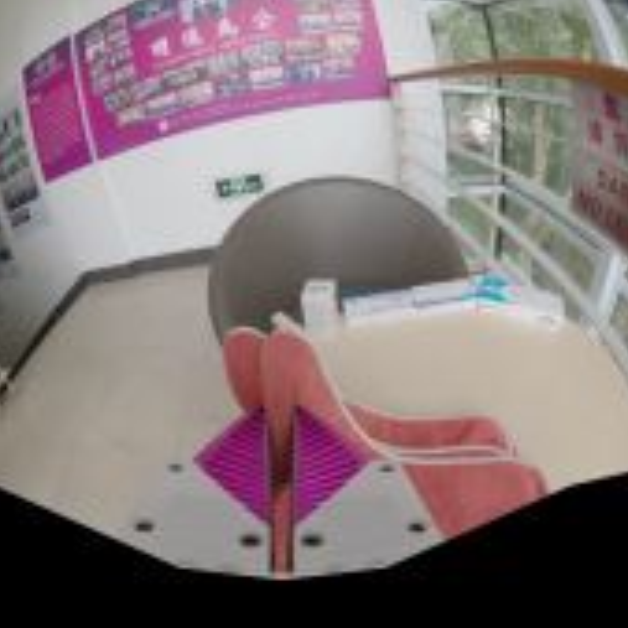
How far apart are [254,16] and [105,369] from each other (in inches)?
94.40

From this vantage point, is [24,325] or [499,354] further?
[24,325]

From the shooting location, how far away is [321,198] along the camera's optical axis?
105.9cm

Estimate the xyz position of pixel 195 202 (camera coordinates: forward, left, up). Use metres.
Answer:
(2.207, 0.878, 0.824)

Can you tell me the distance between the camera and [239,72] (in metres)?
1.629

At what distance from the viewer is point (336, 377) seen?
1.384 feet

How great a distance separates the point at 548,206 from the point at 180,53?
108.52 inches

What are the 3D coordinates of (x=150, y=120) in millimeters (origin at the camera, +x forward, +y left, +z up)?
(1775, 1129, 1347)

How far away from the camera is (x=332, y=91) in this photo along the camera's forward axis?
174.7 centimetres

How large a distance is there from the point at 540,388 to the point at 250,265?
2.873ft

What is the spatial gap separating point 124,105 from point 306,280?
1966 millimetres

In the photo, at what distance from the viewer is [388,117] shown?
6.103 feet

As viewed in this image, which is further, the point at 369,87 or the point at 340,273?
the point at 369,87

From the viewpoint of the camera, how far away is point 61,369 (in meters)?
1.619

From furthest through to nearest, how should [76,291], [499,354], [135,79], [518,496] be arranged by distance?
1. [76,291]
2. [135,79]
3. [499,354]
4. [518,496]

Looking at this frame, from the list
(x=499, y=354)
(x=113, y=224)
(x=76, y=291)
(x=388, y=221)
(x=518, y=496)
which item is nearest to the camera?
(x=518, y=496)

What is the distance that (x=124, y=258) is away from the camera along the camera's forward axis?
2.404m

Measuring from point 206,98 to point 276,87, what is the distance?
1.587 ft

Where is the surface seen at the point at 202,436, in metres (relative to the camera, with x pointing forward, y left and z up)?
(1.218, 0.444, -0.514)

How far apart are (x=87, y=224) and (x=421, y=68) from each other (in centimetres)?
287.9

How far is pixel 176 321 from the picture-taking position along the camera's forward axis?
1909mm

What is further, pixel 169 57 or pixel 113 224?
pixel 113 224

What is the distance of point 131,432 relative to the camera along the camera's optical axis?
123.6cm
